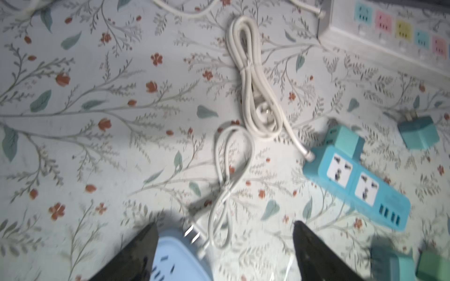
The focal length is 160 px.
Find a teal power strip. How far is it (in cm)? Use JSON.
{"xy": [336, 171], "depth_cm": 22.1}
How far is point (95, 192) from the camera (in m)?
0.19
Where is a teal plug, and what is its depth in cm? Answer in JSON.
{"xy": [346, 141], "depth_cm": 23.4}
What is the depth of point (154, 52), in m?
0.23
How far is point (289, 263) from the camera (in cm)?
22.3
